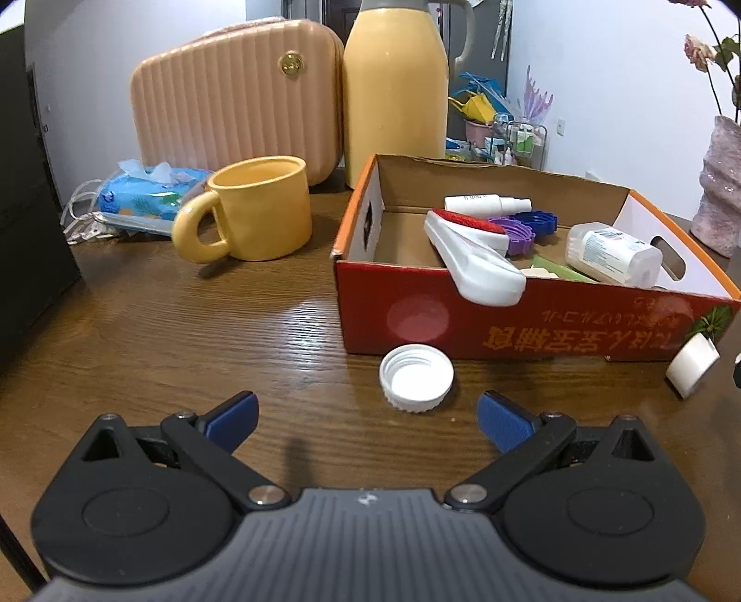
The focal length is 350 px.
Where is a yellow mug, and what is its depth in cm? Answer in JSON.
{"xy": [250, 216], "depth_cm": 27.9}
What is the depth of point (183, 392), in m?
0.193
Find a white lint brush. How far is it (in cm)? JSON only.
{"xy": [473, 260], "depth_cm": 12.4}
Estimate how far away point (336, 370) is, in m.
0.210
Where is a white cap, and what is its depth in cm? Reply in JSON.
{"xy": [416, 378], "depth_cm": 18.9}
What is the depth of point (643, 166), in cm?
81.6
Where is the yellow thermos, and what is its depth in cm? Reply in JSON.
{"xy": [394, 93], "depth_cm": 34.8}
